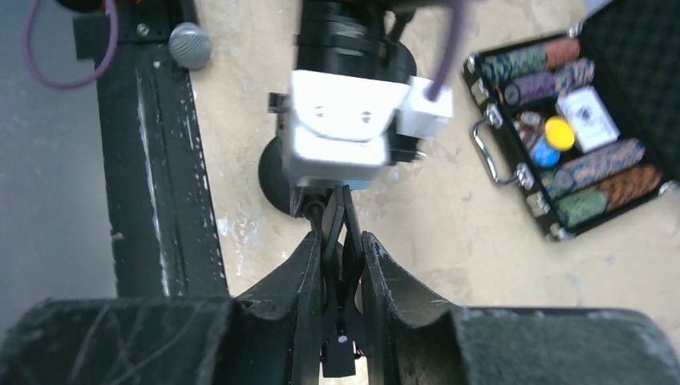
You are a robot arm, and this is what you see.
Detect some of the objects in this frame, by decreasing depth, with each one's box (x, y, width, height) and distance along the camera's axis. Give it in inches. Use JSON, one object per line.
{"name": "black poker chip case", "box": [463, 0, 217, 241], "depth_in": 20.9}
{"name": "yellow round button", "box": [544, 117, 32, 35], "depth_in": 20.4}

